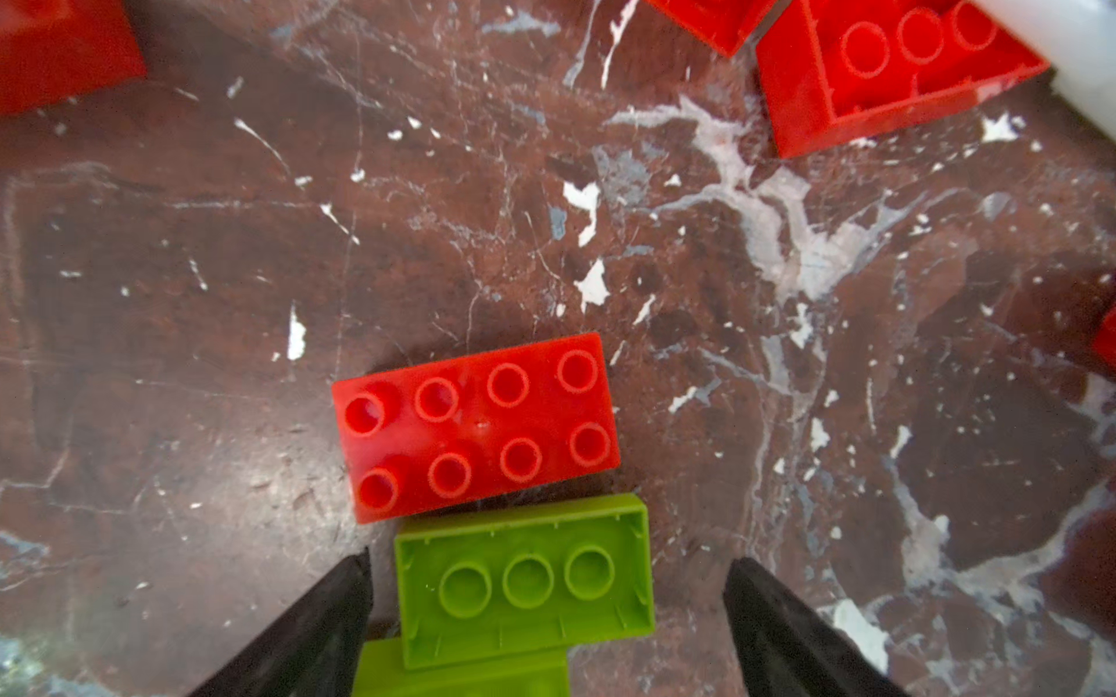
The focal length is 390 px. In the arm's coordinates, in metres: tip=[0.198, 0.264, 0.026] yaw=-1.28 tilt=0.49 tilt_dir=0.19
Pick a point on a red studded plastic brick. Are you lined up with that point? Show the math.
Red studded plastic brick: at (75, 27)
Spot straight below the gripper: (537, 558)
Gap right in the picture ~ -0.103 m
Gap up in the picture ~ 0.117 m
Picture right, in the arm's axes = (cos(yaw), sin(yaw)) = (cos(-1.28), sin(-1.28)) = (0.287, -0.958)
Picture up, in the arm's axes = (-sin(yaw), cos(yaw)) = (0.958, 0.287)
Move = gap right * picture right + gap up * picture up = -0.103 * (0.287, -0.958) + 0.117 * (0.958, 0.287) = (0.083, 0.132) m
Goal = tip + move = (0.198, 0.264) + (0.083, 0.132) = (0.281, 0.396) m
Distance to move = sqrt(0.083**2 + 0.132**2) = 0.156 m
Lined up (within 0.02 m)? 0.156 >= 0.02, so no
